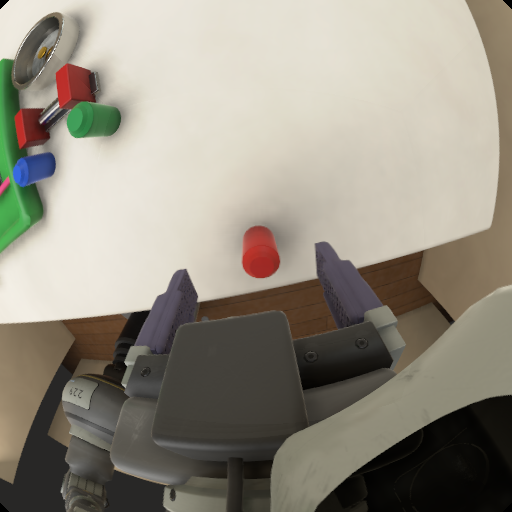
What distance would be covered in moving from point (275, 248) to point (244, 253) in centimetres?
2.9

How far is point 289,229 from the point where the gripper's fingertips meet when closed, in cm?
9.8

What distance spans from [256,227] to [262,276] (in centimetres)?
5.9

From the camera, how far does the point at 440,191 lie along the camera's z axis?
21.4 cm

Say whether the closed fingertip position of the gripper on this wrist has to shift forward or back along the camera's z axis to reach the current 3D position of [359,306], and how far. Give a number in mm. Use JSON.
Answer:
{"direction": "back", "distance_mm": 70}

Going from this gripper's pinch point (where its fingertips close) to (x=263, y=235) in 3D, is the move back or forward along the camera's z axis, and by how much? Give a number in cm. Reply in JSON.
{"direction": "forward", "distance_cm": 5.2}

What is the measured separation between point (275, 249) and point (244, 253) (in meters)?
0.029

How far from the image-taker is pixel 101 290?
0.271 metres

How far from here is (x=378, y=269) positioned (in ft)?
3.786

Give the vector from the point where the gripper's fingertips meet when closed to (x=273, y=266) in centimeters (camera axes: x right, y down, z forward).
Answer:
(1.8, -0.2, 3.4)

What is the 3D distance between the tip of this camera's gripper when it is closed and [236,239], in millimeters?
91

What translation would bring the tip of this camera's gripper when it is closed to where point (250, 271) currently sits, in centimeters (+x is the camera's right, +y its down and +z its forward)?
(-0.3, 0.2, 3.6)

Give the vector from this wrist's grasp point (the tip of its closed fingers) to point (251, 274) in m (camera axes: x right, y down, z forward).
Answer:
(-0.002, 0.006, 0.041)

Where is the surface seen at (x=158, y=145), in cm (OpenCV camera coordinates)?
(-10.0, -11.4, 18.5)

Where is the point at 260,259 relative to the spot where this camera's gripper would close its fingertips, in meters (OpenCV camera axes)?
(0.006, -0.009, 0.030)

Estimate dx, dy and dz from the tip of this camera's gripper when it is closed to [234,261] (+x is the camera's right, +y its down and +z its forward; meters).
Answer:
(-0.023, -0.005, 0.097)

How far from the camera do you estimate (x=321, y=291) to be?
120.8cm

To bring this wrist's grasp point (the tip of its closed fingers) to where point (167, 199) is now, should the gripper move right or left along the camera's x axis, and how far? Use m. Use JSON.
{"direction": "left", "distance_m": 0.094}

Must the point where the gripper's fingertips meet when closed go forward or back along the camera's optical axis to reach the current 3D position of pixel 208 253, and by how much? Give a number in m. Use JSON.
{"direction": "forward", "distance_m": 0.090}

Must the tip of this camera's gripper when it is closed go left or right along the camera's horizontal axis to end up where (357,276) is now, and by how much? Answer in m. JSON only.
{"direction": "right", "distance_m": 0.057}
